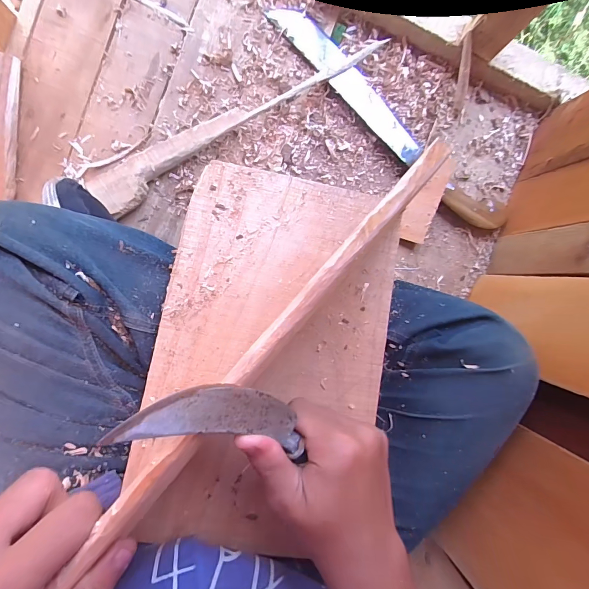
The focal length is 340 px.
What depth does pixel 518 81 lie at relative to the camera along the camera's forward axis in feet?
1.575

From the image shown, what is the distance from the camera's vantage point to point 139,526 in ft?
0.865

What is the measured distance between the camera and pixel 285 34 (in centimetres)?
46.3

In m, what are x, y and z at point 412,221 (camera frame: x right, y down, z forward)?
(0.167, -0.104, 0.486)

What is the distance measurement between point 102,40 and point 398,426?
58.3 cm

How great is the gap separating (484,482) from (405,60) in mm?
551

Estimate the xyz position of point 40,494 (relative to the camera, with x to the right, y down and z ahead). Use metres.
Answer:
(-0.123, 0.097, 0.166)

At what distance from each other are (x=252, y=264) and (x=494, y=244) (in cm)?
40.3

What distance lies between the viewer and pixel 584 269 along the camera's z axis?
0.366 metres

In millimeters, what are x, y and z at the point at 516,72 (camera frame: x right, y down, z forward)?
(310, -310, 478)

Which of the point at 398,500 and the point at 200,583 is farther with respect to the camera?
the point at 398,500

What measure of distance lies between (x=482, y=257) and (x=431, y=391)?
295 mm

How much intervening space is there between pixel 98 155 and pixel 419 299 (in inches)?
17.49

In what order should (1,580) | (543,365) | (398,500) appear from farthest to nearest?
(543,365), (398,500), (1,580)

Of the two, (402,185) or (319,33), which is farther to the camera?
(319,33)

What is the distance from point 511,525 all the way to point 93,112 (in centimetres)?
66.8

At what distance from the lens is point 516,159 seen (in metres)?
0.520

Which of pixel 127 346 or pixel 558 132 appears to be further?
pixel 558 132

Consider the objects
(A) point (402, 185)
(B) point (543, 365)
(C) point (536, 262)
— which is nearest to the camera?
(A) point (402, 185)

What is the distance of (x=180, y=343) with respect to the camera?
0.964ft

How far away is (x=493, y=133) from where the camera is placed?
20.23 inches

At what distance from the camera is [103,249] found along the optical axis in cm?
29.0

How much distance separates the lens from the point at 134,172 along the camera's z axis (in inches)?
17.47
